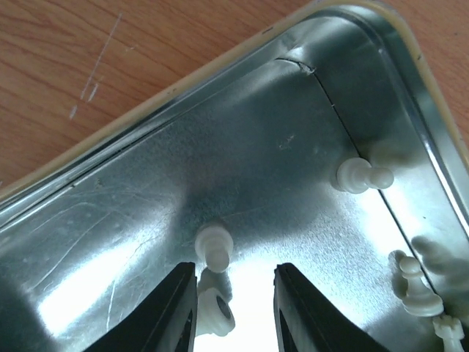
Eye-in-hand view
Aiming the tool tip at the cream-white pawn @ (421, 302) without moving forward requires 3.3 in to the right and 1.3 in down.
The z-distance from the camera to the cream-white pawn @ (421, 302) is 5.0 in.
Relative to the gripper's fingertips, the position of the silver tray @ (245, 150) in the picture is higher.
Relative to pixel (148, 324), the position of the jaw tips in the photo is higher.
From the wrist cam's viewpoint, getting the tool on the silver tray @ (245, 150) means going up.
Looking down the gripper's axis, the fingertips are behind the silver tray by 1.7 in.
